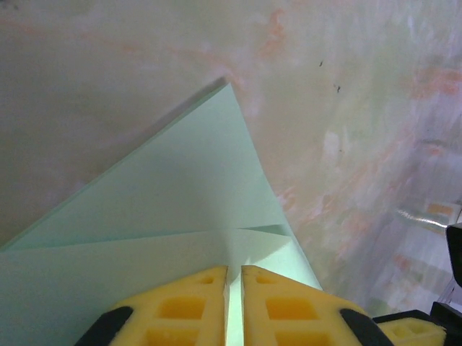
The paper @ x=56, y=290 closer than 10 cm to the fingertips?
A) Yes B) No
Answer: A
